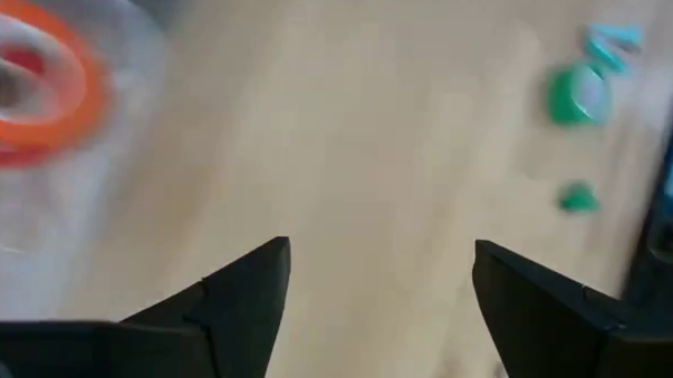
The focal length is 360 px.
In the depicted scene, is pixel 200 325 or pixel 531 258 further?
pixel 531 258

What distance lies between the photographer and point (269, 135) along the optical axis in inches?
9.83

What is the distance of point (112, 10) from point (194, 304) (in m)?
0.215

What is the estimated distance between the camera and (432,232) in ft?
1.003

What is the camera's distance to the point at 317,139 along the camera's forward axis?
10.37 inches

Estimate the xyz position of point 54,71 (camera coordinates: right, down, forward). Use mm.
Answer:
(-131, -55, 170)

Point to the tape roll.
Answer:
[36,93]

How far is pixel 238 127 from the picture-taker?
242 mm

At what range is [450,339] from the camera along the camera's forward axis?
31.8 cm

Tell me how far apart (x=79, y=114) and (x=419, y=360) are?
29.7 centimetres

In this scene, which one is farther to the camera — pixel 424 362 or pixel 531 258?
pixel 531 258

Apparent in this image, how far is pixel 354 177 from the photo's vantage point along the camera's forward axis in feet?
0.905

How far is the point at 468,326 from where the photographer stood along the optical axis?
326 millimetres

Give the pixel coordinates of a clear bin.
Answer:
(55,215)

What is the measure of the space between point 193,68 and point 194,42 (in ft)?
0.053

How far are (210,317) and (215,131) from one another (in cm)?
19.3

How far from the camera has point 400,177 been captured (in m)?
0.291

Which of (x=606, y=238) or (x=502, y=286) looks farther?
(x=606, y=238)

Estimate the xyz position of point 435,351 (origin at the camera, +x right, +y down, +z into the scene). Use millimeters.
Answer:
(87, 143, 313)
